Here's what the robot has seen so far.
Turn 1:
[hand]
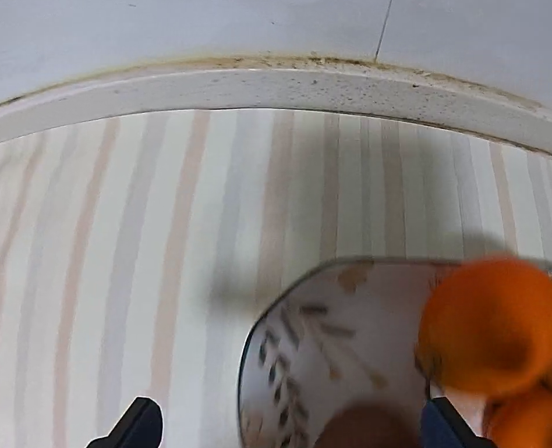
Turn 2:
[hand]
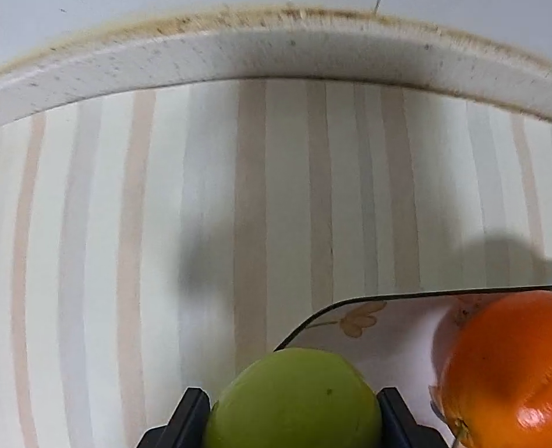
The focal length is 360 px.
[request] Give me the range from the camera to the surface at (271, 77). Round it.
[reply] 0.20 m
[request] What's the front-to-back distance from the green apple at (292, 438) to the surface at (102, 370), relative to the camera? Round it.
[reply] 0.08 m
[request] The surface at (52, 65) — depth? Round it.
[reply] 0.16 m
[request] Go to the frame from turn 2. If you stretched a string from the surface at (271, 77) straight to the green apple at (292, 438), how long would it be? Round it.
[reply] 0.19 m
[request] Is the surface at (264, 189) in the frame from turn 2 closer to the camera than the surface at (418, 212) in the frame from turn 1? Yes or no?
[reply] Yes
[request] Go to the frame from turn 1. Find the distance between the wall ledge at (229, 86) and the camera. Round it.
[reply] 0.26 m
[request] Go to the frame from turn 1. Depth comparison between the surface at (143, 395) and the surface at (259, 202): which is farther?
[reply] The surface at (259, 202)
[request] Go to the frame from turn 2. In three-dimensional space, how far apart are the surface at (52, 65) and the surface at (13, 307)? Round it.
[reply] 0.14 m
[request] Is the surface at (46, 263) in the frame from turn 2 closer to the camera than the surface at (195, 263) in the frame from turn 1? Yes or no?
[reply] Yes
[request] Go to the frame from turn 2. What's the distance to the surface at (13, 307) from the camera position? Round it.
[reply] 0.17 m
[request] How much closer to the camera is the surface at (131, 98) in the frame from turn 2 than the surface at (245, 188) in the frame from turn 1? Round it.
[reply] 0.05 m
